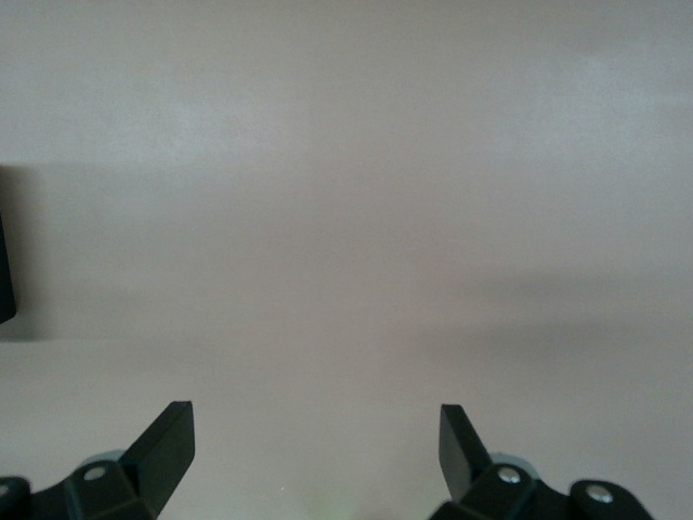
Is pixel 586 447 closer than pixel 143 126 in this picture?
No

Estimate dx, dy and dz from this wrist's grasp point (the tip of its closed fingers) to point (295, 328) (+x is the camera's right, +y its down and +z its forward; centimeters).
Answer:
(-6.6, 3.5, 43.1)

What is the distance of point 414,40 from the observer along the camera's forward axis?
52.2 centimetres

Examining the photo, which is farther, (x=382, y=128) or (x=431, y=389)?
(x=431, y=389)

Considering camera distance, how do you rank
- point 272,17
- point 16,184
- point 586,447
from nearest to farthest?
point 272,17 → point 16,184 → point 586,447

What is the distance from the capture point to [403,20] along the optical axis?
0.518 metres

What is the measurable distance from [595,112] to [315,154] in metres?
0.363

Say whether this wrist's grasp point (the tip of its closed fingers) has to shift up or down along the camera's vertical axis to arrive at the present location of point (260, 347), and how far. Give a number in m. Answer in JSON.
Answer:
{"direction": "down", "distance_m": 0.063}

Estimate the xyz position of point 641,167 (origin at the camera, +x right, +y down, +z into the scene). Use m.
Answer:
(0.383, -0.124, 0.543)

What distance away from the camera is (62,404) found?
2.048 ft

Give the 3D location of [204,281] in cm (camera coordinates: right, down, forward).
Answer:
(-20.3, 2.7, 58.5)

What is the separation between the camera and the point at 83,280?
0.589 m

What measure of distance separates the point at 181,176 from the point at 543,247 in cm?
49.7

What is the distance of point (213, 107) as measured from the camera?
54.3 centimetres

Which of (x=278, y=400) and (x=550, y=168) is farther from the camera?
(x=278, y=400)

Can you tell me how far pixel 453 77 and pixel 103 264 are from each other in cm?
53.6

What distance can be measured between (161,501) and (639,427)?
706mm

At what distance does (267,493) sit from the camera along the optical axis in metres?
0.645

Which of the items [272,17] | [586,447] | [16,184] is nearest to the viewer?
[272,17]

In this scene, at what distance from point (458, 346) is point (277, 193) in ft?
1.080

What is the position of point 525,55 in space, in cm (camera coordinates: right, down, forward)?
(22.2, -25.9, 52.2)

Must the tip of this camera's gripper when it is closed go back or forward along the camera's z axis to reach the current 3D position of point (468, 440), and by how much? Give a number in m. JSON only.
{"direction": "back", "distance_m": 0.043}

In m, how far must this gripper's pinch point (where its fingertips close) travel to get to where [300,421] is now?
0.495

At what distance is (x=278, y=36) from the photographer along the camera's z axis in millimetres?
525

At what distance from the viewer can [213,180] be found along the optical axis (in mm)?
560

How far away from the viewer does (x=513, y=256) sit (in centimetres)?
56.9

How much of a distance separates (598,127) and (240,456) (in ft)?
2.241
